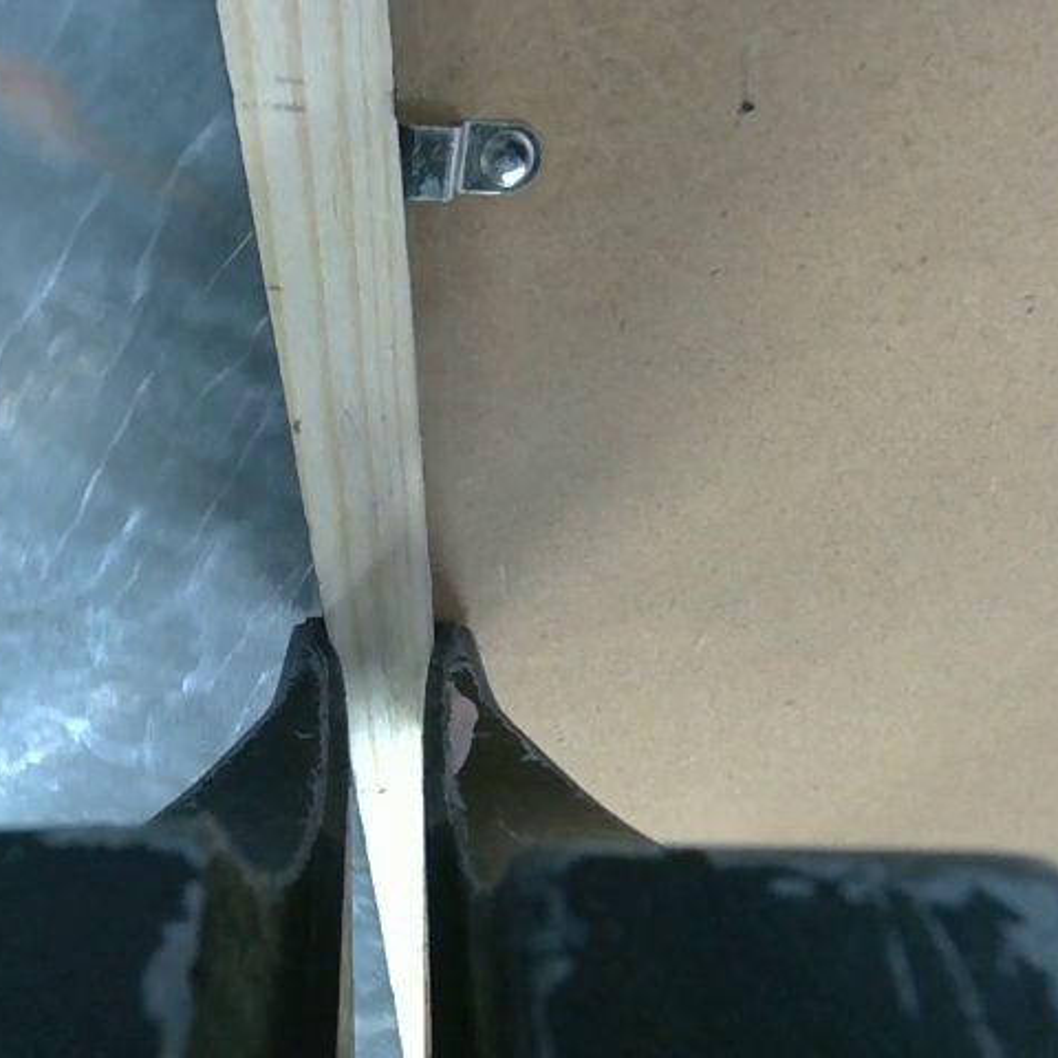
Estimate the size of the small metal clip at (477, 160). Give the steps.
Actual size ≈ 1.7 cm
Endpoints: (403, 165), (540, 156)
Size in the image = √((540 − 403)² + (165 − 156)²) = 137 px
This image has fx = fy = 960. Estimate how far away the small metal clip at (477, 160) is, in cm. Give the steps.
Depth = focal length × actual size / size in the image = 960 × 1.7 / 137 = 11.9 cm
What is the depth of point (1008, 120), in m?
0.123
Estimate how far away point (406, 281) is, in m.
0.119
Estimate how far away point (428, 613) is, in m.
0.143
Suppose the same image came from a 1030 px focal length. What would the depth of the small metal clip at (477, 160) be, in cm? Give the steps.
Depth = focal length × actual size / size in the image = 1030 × 1.7 / 137 = 12.8 cm
